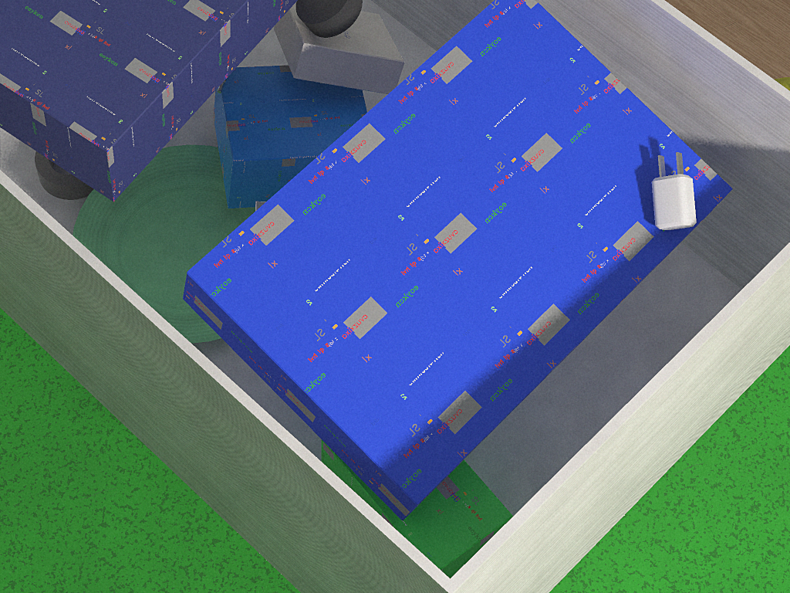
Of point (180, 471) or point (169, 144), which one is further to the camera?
point (169, 144)

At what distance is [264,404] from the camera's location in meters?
1.249

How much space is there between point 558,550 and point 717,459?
0.184 meters

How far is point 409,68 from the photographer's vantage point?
4.597 feet

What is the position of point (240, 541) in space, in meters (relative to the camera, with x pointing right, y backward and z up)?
(-0.105, -1.201, -0.166)

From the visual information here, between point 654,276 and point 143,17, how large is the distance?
420mm

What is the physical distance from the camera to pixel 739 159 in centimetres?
120.8

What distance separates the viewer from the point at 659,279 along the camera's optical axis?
1.312 meters

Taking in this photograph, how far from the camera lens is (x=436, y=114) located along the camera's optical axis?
115.6cm

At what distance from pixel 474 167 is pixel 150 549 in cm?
33.7

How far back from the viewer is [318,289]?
1107 mm

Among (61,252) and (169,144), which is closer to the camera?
(61,252)

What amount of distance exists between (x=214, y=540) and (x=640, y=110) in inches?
16.03

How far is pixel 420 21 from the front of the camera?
1.399 meters

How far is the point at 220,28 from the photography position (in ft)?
3.869

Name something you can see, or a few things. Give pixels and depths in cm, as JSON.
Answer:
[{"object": "charger", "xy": [673, 198], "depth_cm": 113.8}]

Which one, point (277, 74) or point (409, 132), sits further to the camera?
point (277, 74)

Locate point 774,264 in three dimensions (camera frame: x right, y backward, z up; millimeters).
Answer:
(228, -1067, 19)
